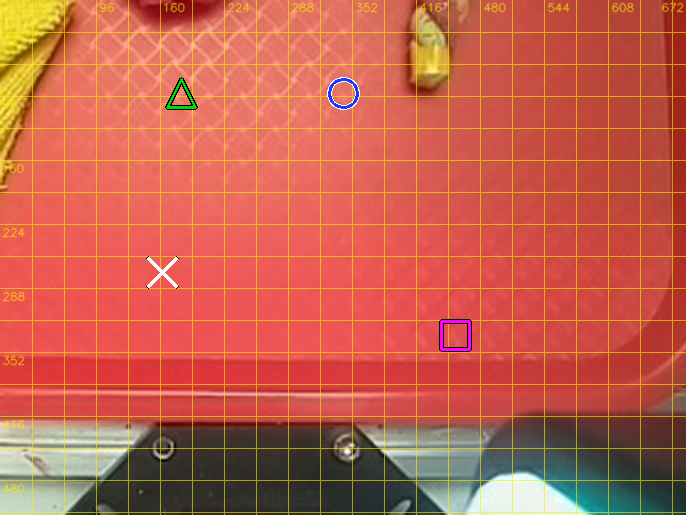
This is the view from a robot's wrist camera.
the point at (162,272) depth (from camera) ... 10.1 in.
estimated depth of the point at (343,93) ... 10.7 in.
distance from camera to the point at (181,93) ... 10.2 in.
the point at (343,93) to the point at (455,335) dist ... 3.4 in.
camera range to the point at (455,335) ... 11.0 in.
